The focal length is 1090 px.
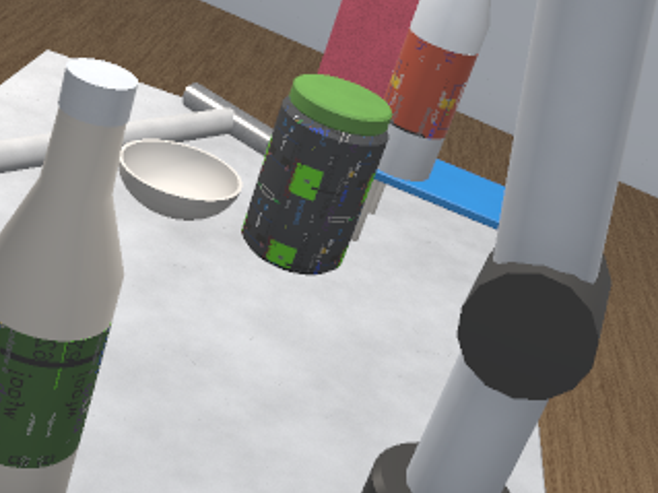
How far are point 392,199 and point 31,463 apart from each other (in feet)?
1.946

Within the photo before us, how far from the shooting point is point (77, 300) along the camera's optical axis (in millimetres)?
477

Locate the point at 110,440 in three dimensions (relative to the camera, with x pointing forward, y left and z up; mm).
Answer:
(615, 124, -110)

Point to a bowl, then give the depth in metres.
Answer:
[178, 178], 0.920 metres

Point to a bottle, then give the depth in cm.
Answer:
(444,46), 86.1 cm

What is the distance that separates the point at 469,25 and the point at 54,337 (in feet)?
1.595

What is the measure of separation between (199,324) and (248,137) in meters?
0.327

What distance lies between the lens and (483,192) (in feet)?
3.104

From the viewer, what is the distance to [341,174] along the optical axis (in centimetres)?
81.5

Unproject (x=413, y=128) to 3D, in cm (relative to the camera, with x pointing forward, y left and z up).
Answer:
(89.2, -6.9, 9.6)

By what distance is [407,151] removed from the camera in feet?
2.955

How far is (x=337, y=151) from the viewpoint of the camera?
805 mm

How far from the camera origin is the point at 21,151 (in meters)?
0.844

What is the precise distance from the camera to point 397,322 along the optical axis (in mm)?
841

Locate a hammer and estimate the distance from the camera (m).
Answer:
(174, 128), 0.979 m

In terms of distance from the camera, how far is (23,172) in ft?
2.827

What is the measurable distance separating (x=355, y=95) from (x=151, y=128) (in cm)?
21.2
